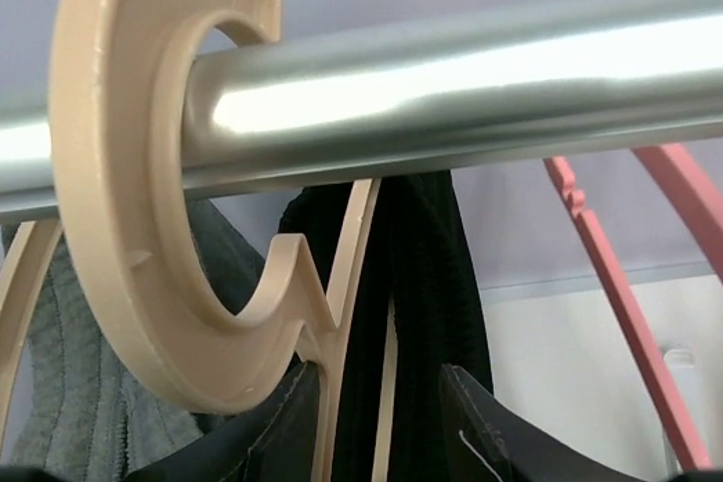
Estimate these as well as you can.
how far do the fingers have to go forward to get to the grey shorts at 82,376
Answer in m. Looks like 0.07 metres.
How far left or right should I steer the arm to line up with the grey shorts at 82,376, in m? Best guess: 0.15 metres left.
